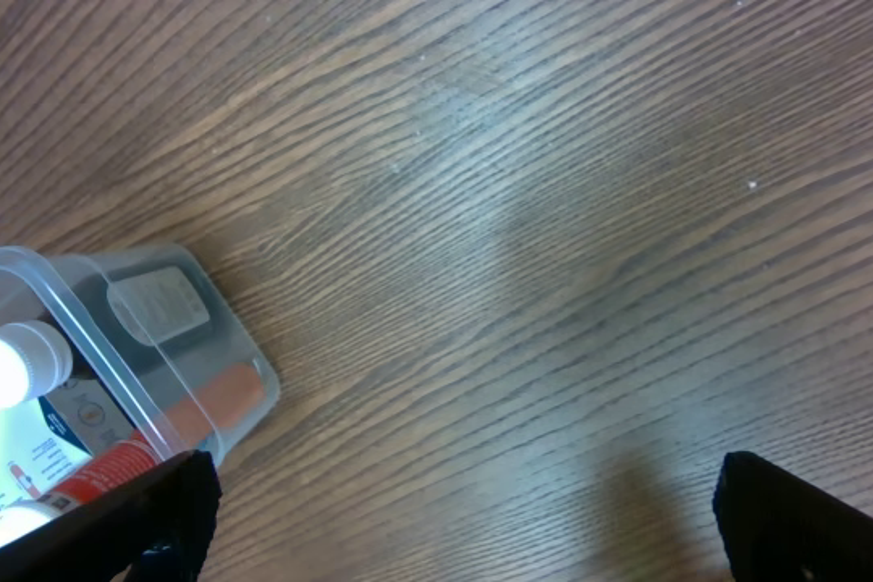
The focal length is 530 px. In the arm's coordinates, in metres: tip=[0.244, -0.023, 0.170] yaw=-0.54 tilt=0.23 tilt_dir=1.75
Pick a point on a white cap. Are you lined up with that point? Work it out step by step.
White cap: pixel (16, 358)
Going straight down, the gripper lands at: (515, 268)
Offset right in the picture ≈ -0.178 m
Offset up in the picture ≈ -0.016 m
Picture right, in the arm's axes = (cos(yaw), sin(yaw)) = (cos(-0.54), sin(-0.54)) = (0.858, -0.514)
Picture up, in the arm's axes = (-sin(yaw), cos(yaw)) = (0.514, 0.858)
Move = offset right * picture right + offset up * picture up = -0.178 * (0.858, -0.514) + (-0.016) * (0.514, 0.858) = (-0.161, 0.078) m
New position = tip + move = (0.244, -0.023) + (-0.161, 0.078) = (0.083, 0.055) m
Distance to move = sqrt((-0.161)^2 + 0.078^2) = 0.179 m
Lined up (within 0.02 m)? 0.179 >= 0.02, so no
